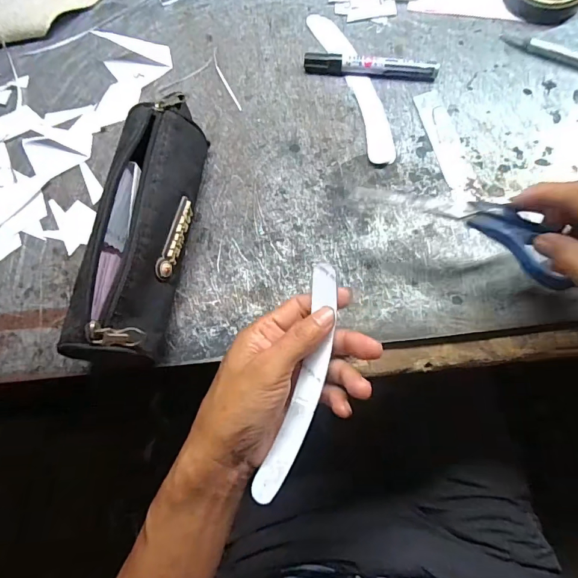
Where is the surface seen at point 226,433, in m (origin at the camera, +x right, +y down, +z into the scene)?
(-0.038, 0.088, 0.252)

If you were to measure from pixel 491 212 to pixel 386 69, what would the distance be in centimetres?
19.9

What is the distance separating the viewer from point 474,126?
1.288 ft

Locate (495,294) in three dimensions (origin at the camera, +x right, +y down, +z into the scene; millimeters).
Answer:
(167, 5, 335)

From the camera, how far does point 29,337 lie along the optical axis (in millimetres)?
351

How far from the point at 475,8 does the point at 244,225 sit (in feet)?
1.13

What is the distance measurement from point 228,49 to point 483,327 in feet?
1.24

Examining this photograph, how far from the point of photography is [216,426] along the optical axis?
253 mm

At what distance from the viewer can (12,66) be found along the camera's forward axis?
445 mm

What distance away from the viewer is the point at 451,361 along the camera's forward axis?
328mm

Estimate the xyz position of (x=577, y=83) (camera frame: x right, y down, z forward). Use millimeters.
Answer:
(277, -198, 398)

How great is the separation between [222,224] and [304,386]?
0.17 m

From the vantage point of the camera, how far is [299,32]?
0.44 m

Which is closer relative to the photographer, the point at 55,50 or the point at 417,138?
the point at 417,138

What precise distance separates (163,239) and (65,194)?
145 millimetres

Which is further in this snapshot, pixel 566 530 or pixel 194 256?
pixel 566 530

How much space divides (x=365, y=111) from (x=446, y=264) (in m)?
0.17

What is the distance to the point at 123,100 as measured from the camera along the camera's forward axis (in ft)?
1.41

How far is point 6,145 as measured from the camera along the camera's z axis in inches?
16.47

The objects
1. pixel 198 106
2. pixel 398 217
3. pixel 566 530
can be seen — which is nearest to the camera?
pixel 398 217

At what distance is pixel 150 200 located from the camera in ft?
1.04

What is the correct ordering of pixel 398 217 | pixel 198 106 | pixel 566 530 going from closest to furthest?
pixel 398 217 → pixel 198 106 → pixel 566 530
